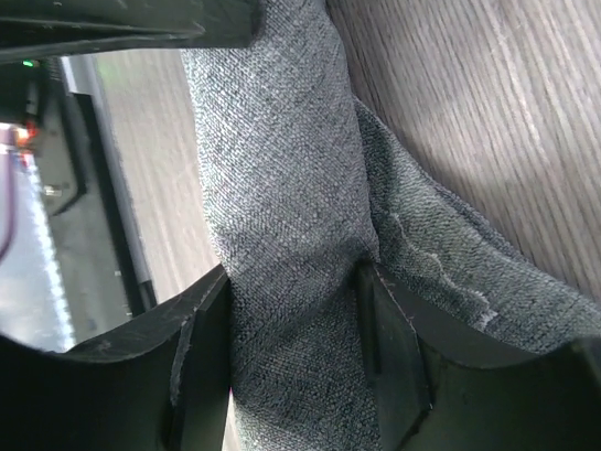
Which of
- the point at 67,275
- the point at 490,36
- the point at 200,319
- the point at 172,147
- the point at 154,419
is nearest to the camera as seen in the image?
the point at 154,419

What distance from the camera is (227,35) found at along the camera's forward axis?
10.4 centimetres

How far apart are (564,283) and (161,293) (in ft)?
0.705

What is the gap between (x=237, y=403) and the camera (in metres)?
0.127

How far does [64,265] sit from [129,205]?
0.120m

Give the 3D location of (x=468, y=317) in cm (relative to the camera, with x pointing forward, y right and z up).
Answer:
(12.3, 4.8, -2.6)

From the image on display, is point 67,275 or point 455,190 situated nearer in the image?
point 455,190

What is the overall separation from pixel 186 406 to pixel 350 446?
0.199 ft

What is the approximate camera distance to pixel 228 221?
0.122m

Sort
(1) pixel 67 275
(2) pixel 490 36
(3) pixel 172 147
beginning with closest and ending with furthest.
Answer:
(2) pixel 490 36 < (3) pixel 172 147 < (1) pixel 67 275

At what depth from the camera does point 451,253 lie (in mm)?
124

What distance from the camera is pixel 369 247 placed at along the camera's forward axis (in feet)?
0.432

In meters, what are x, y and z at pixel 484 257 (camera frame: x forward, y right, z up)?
(0.118, 0.051, -0.009)

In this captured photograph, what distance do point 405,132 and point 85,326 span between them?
0.309 m

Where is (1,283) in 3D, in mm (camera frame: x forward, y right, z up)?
(505, -347, -68)

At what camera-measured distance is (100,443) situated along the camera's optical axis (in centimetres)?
5.7

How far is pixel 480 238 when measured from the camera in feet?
0.393

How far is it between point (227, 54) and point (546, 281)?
10.6 centimetres

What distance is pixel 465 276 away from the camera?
4.79 inches

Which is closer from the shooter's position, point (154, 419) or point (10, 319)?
point (154, 419)

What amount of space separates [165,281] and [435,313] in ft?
0.638

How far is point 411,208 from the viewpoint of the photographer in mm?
131
